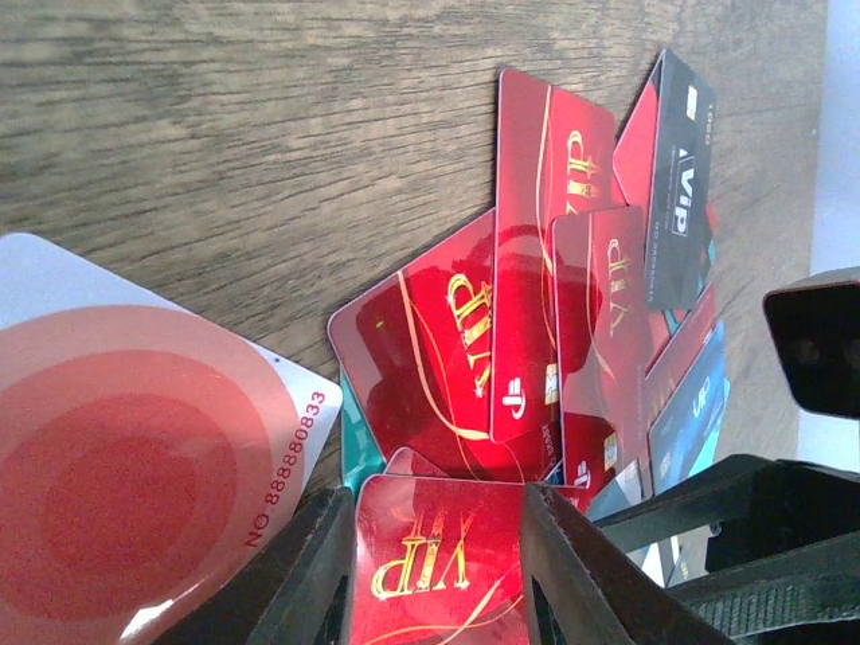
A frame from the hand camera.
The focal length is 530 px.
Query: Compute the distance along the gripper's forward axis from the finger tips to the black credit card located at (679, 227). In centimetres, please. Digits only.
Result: 12.0
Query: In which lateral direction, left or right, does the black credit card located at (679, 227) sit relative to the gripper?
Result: right
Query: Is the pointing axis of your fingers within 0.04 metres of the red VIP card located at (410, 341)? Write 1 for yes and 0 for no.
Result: 1
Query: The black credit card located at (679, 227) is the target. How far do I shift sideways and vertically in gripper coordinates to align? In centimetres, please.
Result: right 9.0 and up 2.3
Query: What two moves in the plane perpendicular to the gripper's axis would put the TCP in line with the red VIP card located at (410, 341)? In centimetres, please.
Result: left 0.6 and up 2.5
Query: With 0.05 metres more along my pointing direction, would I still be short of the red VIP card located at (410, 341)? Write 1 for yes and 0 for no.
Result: 0
